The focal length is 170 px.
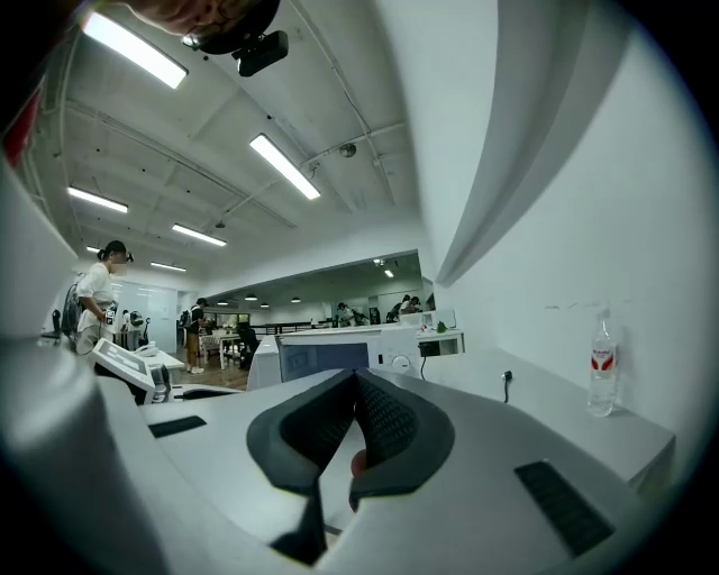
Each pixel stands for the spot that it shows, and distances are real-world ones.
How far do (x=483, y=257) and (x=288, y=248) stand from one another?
12.741ft

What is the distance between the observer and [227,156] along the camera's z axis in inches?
68.60

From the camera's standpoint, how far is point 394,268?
4.771 meters

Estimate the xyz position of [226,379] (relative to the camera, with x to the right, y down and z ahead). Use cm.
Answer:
(-239.3, 171.6, 238.3)

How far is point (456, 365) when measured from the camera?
2.480 ft

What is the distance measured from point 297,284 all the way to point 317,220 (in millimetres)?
2258

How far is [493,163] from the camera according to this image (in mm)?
411

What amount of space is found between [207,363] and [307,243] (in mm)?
3994

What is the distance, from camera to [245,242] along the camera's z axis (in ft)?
14.589

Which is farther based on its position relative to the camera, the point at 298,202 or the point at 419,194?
the point at 298,202

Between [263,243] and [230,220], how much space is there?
1038 mm

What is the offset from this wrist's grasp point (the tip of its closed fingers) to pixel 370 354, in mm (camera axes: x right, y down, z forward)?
(37, 126, 310)

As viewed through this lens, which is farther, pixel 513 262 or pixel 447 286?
pixel 447 286

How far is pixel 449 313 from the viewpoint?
2.106 meters

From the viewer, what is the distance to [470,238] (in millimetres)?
1029

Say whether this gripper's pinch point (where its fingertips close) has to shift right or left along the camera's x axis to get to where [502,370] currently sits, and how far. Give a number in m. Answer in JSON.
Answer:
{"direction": "right", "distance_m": 0.594}

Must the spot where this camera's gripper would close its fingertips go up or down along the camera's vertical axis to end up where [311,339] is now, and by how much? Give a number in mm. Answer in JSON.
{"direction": "down", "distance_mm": 105}

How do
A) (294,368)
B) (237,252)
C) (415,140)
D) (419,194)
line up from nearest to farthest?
(294,368)
(415,140)
(419,194)
(237,252)

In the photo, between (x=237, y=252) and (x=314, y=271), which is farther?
(x=237, y=252)

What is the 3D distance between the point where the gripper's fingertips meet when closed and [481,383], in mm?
662

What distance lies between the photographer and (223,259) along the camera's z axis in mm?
4823

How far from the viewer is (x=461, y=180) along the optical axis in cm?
63.5

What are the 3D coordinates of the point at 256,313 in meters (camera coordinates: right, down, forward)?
(-3.553, 1.027, 5.379)

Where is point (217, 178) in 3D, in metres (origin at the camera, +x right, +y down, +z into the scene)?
(-2.315, -1.753, 2.031)

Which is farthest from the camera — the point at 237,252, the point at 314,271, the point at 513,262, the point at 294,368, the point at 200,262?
the point at 200,262

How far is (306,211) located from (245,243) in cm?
250.2

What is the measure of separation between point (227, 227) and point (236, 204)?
99.6 centimetres
